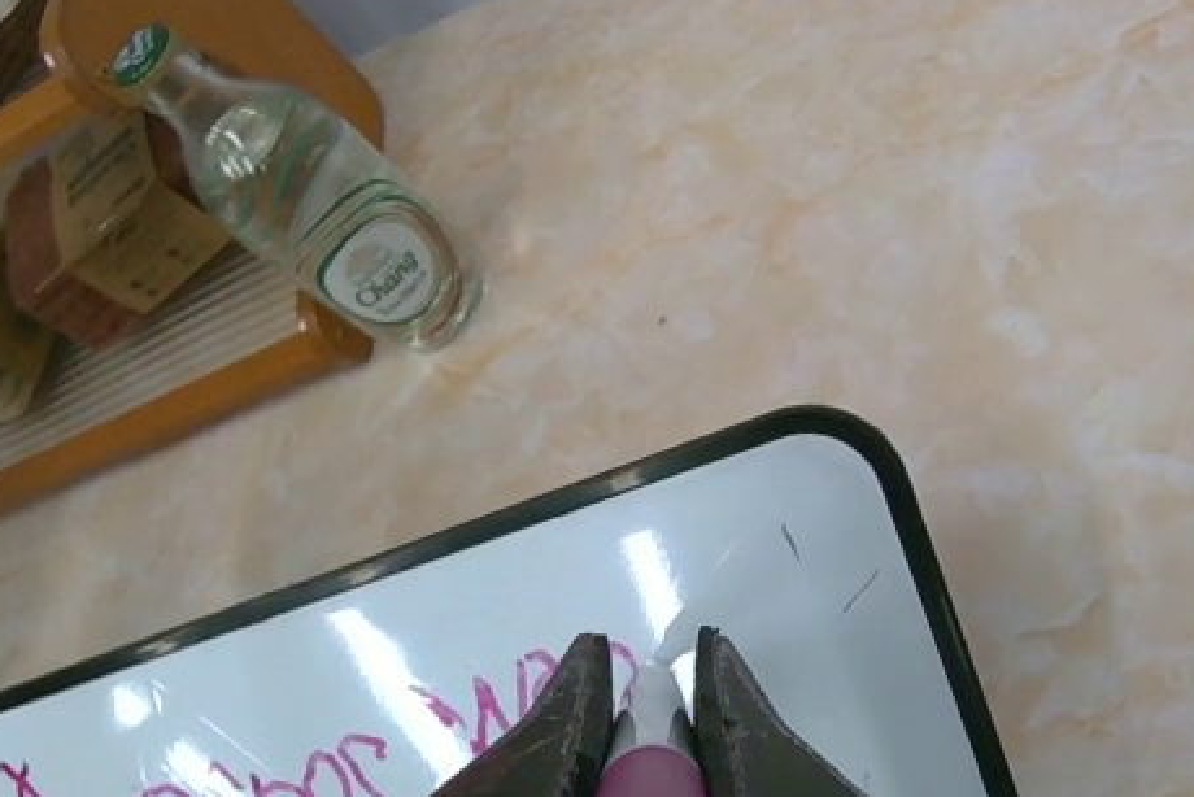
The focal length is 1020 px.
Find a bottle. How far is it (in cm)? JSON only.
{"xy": [281, 170], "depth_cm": 38.7}
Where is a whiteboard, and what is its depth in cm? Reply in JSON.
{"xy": [304, 715], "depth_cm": 24.6}
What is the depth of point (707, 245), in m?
0.424
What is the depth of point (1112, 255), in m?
0.340
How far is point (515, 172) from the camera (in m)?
0.499
